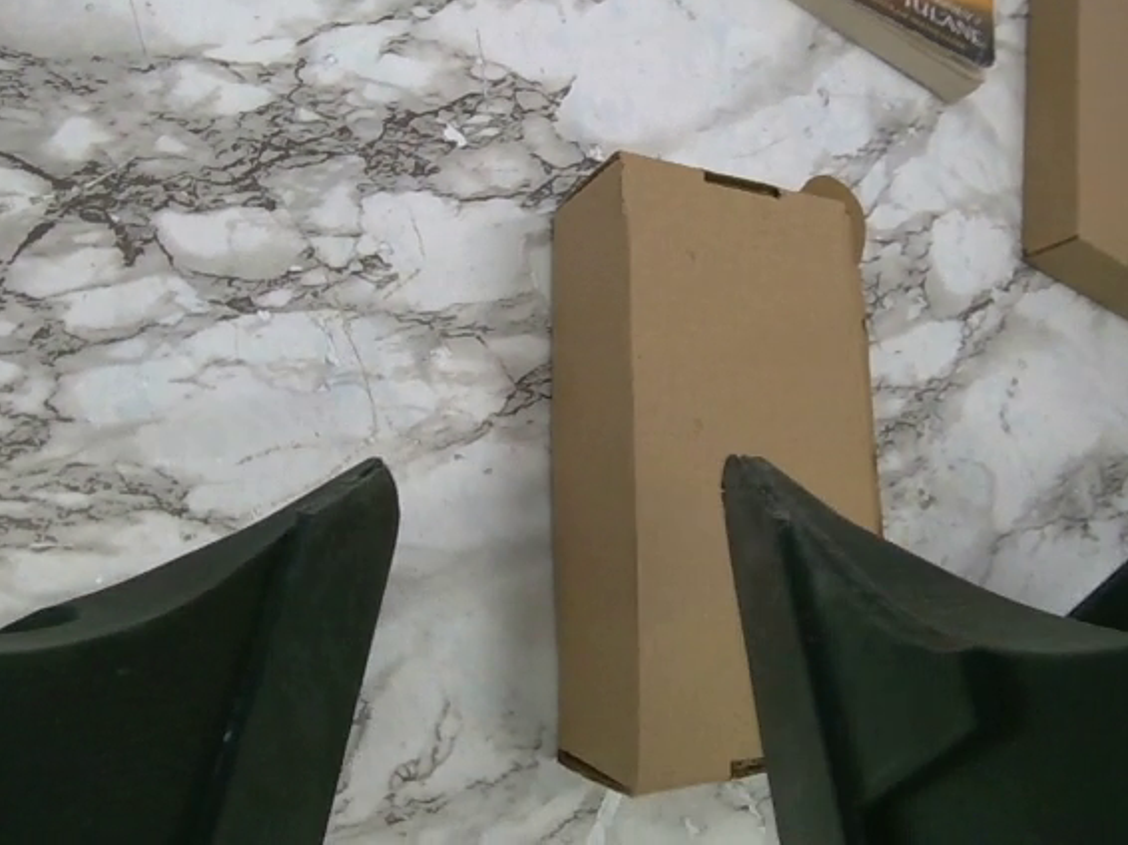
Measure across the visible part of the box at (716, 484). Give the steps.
True span ≈ 17.9 cm
Edges: (716, 174), (716, 780)
Apparent span = 780 − 174 = 606 px
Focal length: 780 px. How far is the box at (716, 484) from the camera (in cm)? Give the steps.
Distance from the camera = focal length × true span / apparent span = 780 × 17.9 / 606 = 23.0 cm
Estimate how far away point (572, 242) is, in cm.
25.9
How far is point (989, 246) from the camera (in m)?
0.395
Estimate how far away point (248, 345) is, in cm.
22.8
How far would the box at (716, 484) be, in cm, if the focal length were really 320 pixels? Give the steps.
Distance from the camera = focal length × true span / apparent span = 320 × 17.9 / 606 = 9.5 cm
